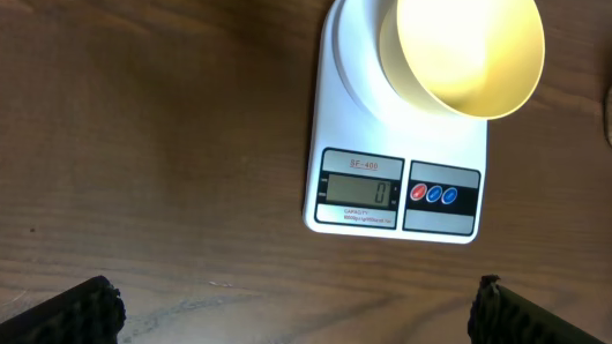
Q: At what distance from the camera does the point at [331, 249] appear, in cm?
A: 29.0
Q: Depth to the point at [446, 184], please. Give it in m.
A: 0.304
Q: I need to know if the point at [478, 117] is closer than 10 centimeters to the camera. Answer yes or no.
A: no
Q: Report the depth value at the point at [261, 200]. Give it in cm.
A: 27.7
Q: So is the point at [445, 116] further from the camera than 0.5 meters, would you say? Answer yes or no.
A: no
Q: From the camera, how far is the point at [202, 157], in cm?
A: 26.7
